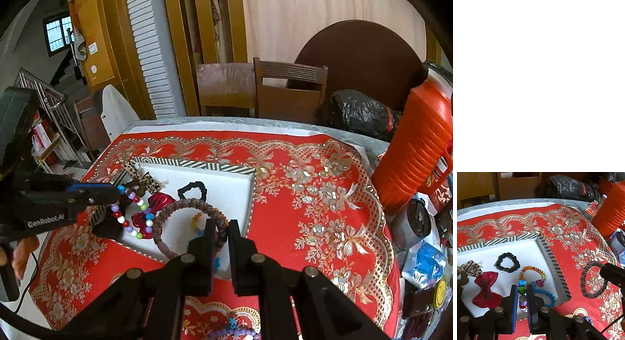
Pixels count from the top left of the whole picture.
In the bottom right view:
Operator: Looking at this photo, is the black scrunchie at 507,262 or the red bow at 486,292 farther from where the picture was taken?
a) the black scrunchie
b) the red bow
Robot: a
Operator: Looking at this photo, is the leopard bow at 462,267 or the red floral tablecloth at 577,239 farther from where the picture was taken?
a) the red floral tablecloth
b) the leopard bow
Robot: a
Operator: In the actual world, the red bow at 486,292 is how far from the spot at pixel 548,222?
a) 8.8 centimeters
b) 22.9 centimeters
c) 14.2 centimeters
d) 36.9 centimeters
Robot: d
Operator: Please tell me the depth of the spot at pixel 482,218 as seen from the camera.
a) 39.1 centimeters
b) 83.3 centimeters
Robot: a
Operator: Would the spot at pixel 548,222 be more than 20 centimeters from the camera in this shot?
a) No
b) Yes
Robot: b
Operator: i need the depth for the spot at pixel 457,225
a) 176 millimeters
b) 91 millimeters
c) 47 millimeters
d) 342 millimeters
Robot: d
